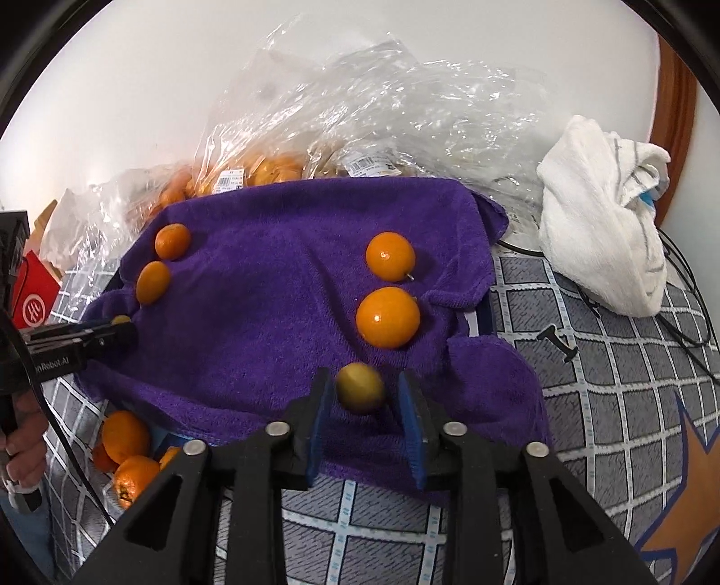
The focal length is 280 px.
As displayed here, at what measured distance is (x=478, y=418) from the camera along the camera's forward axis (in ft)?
0.34

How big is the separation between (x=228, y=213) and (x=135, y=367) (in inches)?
6.87

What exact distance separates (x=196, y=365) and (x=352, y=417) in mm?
114

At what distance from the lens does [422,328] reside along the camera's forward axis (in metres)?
0.15

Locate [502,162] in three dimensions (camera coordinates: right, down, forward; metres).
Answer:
(0.152, -0.160, 0.252)

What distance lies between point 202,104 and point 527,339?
50.7 centimetres

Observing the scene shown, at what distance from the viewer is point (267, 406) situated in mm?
139

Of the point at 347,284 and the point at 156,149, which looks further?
the point at 156,149

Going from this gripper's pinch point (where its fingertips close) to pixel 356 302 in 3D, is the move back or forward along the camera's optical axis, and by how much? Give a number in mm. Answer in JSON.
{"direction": "forward", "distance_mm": 47}

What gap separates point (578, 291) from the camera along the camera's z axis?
0.559ft

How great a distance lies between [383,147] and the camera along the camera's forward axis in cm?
24.7

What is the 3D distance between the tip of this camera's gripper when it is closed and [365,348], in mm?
29

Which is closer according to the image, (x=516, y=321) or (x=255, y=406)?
(x=255, y=406)

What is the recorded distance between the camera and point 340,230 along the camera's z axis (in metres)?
0.23

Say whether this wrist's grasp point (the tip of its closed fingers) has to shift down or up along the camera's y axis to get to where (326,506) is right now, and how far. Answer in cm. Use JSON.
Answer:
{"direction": "down", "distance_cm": 6.2}

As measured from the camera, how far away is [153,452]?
4.86 inches

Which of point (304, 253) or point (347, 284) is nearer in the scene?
point (347, 284)

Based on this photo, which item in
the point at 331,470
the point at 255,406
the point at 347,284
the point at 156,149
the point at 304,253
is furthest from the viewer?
the point at 156,149

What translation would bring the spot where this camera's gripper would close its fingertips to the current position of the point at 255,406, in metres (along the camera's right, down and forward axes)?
(-0.063, 0.020, 0.010)

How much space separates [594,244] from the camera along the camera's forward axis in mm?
137

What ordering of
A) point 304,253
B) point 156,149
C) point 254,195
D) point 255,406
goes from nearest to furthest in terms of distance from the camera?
1. point 255,406
2. point 304,253
3. point 254,195
4. point 156,149

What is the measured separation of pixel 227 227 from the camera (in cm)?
25.2

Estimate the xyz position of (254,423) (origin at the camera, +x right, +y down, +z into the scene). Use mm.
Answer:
(-49, 52, 107)

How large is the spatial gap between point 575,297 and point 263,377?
224 mm

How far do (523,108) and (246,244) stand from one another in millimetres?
325

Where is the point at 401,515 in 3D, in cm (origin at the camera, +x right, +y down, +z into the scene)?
(1.7, 9.9, 10.3)

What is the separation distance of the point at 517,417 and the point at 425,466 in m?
0.05
